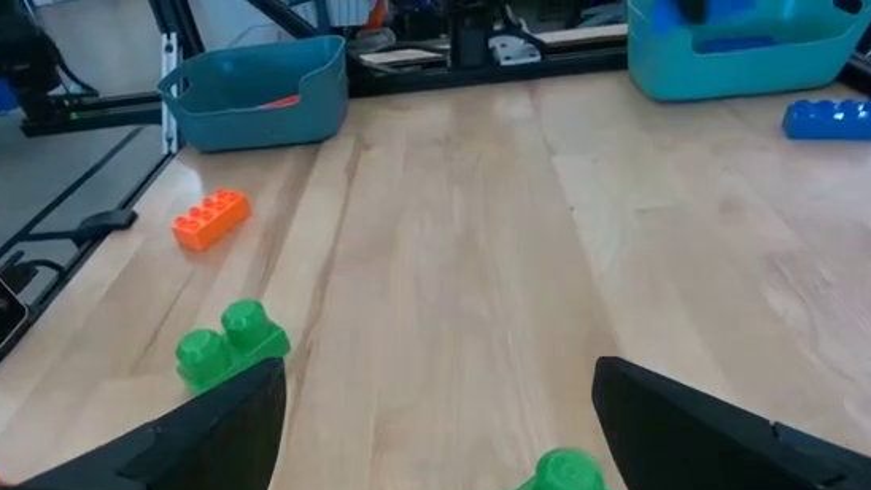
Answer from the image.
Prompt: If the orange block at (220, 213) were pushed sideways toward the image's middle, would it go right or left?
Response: Right.

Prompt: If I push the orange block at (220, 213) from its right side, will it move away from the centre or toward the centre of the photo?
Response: Away from the centre.

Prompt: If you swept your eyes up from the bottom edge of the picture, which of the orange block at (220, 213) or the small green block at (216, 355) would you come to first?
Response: The small green block.

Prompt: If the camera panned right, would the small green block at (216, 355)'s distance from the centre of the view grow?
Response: Yes.

